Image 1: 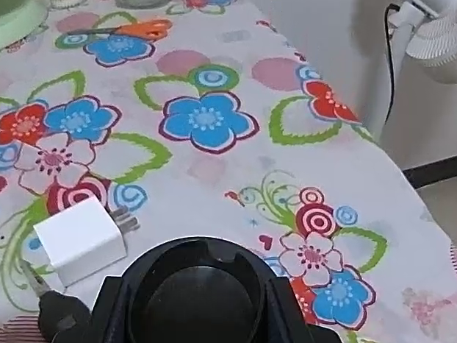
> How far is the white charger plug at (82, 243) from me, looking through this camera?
25.7 cm
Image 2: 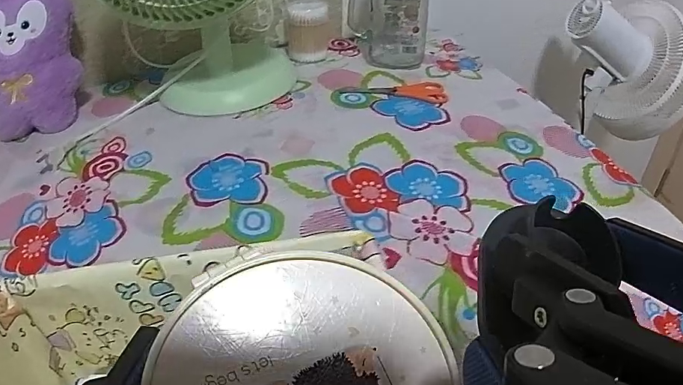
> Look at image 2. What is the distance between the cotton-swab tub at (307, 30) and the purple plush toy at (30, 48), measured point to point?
35.0 cm
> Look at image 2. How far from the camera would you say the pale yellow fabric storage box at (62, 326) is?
21.2 cm
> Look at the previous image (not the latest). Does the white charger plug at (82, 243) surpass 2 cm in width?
yes
